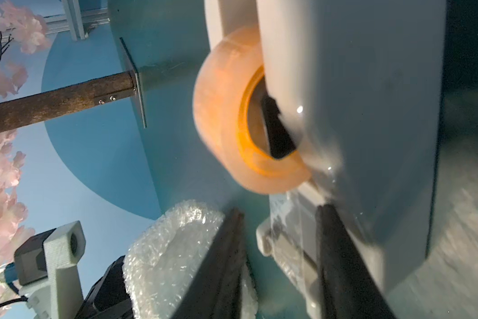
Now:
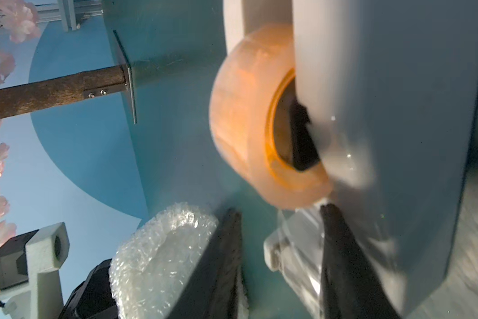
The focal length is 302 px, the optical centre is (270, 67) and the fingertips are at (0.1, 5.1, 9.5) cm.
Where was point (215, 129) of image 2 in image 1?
[198, 124]
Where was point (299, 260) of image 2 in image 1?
[289, 244]
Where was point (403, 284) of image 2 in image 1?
[381, 258]
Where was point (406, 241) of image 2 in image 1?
[379, 216]
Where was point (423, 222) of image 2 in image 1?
[396, 203]
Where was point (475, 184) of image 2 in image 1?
[447, 166]
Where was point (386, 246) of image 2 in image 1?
[360, 222]
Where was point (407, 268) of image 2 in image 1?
[382, 242]
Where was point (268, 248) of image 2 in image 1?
[260, 235]
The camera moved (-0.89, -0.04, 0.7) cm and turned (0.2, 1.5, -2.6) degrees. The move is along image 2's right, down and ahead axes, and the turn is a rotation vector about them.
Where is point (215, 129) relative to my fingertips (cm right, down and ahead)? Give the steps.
In image 1: (198, 124)
Lens distortion: small
Corrected for the turn = (198, 124) rotated by (-0.2, -1.5, 2.6) degrees = (187, 122)
Shift in x = 187 - 215 = -28 px
Pixels from centre = 187 - 270 = -83 px
Depth = (focal length · move right - pixels from centre · move ahead) / shift = (302 · (-0.89) - (-83) · 0.7) / (-28) = (-268.78 - (-58.1)) / (-28) = -210.68 / (-28) = 7.5 cm
Right of the camera = (x - centre x) · depth / focal length = (215 - 270) · 7.5 / 302 = -1.4 cm
Down from the camera = (y - centre y) · depth / focal length = (129 - 67) · 7.5 / 302 = 1.5 cm
From the fingertips = (right, down, depth) - fingertips = (-1.4, 1.5, 7.5) - (0.1, 5.1, 9.5) = (-1.5, -3.6, -2.0) cm
If I closed now, would that point be between the fingertips? no
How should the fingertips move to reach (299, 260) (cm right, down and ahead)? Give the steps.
In image 1: (289, 244)
Lens distortion: small
Corrected for the turn = (289, 244) rotated by (-0.2, -1.5, 2.6) degrees = (273, 246)
Shift in x = 273 - 299 = -26 px
Pixels from centre = 273 - 270 = 3 px
Depth = (focal length · move right - pixels from centre · move ahead) / shift = (302 · (-0.89) - 3 · 0.7) / (-26) = (-268.78 - 2.1) / (-26) = -270.88 / (-26) = 10.4 cm
Right of the camera ≈ 1.0 cm
Down from the camera ≈ 6.2 cm
From the fingertips = (right, down, depth) - fingertips = (1.0, 6.2, 10.4) - (0.1, 5.1, 9.5) = (0.9, 1.1, 0.9) cm
If I closed now, would that point be between the fingertips? maybe
